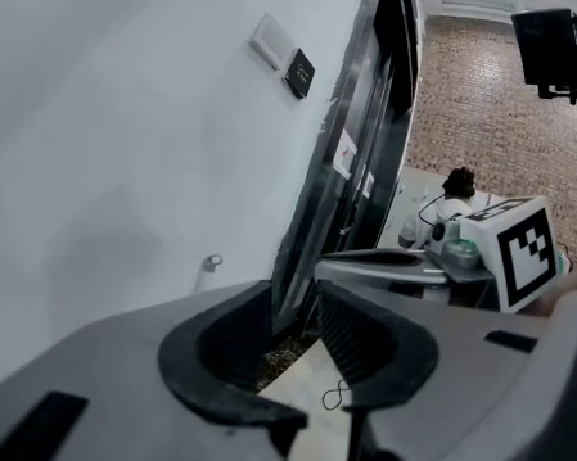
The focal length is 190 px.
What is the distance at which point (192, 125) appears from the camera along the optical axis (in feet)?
0.777

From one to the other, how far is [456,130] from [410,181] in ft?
2.409

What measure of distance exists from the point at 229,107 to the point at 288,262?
46.9 centimetres

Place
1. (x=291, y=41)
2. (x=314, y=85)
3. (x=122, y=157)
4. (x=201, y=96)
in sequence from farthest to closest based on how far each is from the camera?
(x=314, y=85) → (x=291, y=41) → (x=201, y=96) → (x=122, y=157)

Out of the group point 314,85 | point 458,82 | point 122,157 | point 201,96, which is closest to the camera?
point 122,157

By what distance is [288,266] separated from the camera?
24.52 inches

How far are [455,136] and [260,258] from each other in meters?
2.106

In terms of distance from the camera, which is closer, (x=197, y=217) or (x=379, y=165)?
(x=197, y=217)

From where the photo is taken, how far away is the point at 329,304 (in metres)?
0.093

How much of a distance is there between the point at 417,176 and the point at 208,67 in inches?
75.38

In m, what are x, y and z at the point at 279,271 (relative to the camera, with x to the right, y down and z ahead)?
(-0.027, 0.127, 0.599)

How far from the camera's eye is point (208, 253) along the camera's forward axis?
0.360 m

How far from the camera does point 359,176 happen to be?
977 mm

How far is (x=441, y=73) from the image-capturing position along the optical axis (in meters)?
1.314

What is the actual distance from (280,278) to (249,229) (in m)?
0.244

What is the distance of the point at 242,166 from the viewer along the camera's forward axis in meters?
0.349

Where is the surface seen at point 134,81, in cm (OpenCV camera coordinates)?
(-18.4, -16.4, 14.9)

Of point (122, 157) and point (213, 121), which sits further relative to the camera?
point (213, 121)

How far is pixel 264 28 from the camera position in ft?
0.772

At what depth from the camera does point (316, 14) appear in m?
0.304

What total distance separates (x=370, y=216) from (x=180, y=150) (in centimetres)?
146.1

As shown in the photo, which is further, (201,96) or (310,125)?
(310,125)

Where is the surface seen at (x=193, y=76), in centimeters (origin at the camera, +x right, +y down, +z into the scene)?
(-13.7, -20.9, 20.2)
